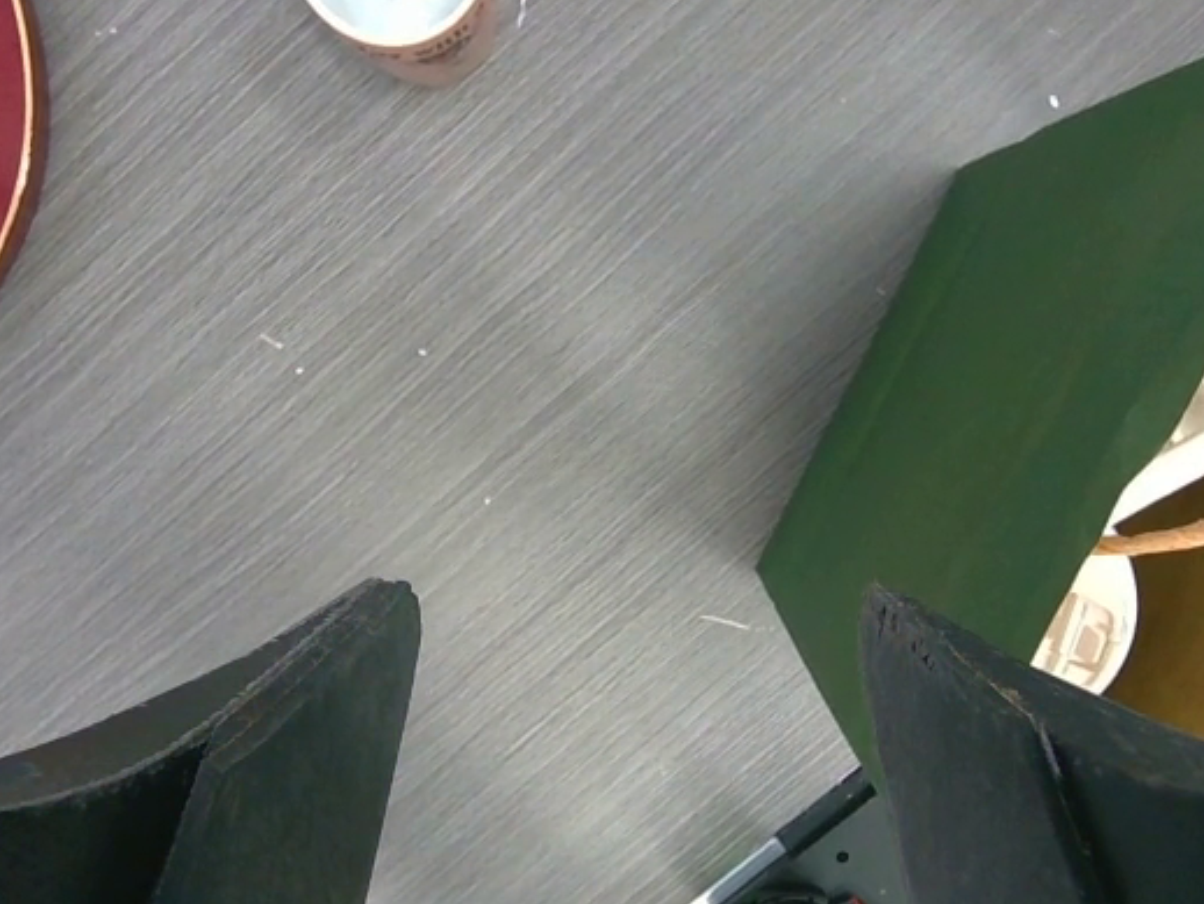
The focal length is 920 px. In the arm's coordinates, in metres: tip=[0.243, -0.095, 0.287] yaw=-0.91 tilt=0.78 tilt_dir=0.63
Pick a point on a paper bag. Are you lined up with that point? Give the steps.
Paper bag: at (1084, 319)
Going straight down, the gripper lands at: (626, 465)
Offset right in the image ≈ 0.106 m
Offset up in the image ≈ 0.050 m
Image right, in the arm's axes = (cos(yaw), sin(yaw)) = (cos(-0.91), sin(-0.91)) = (0.614, -0.790)
Image up, in the arm's axes = (-sin(yaw), cos(yaw)) = (0.790, 0.614)
Move = offset right × image right + offset up × image up = 0.106 × (0.614, -0.790) + 0.050 × (0.790, 0.614) = (0.105, -0.053) m
Target = tip + move = (0.243, -0.095) + (0.105, -0.053) = (0.348, -0.148) m
Distance to move = √(0.105² + (-0.053)²) = 0.118 m
Lined up (within 0.02 m)? 0.118 ≥ 0.02, so no
